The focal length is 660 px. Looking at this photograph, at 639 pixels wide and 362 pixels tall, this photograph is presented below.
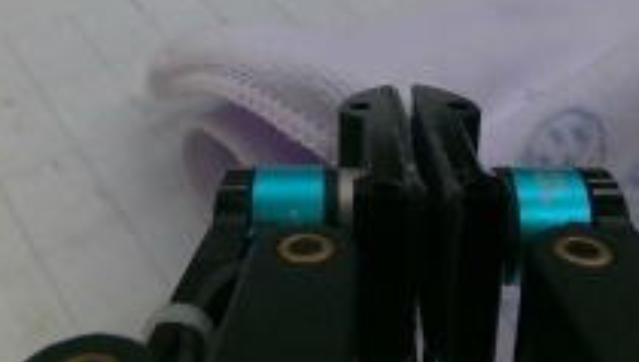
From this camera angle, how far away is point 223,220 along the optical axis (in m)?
0.086

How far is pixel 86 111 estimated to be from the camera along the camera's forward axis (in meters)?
0.177

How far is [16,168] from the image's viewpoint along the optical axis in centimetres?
16.3

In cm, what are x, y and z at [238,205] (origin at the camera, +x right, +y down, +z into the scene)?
(-1.0, 0.3, 8.7)

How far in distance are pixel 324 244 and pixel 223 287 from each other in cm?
1.3

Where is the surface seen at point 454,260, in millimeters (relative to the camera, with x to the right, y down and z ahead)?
(16, 9, 80)

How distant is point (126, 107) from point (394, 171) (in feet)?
0.372

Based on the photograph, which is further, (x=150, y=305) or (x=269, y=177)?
(x=150, y=305)

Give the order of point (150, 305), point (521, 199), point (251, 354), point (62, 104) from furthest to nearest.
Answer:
point (62, 104) > point (150, 305) > point (521, 199) > point (251, 354)

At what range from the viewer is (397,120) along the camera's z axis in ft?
0.336

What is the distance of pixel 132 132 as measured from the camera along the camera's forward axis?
0.574ft

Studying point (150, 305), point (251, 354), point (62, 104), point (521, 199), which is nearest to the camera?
point (251, 354)

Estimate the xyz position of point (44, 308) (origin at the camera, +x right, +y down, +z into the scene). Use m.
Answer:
(-0.058, 0.027, 0.144)

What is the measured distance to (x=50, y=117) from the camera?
0.174 meters

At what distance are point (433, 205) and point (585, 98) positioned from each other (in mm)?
96

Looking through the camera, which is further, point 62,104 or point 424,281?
point 62,104

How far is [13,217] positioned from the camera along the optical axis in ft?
0.511

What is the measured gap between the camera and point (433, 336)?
0.285ft

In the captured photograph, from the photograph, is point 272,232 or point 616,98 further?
point 616,98

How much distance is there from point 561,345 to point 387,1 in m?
0.176

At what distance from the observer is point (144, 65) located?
190 mm
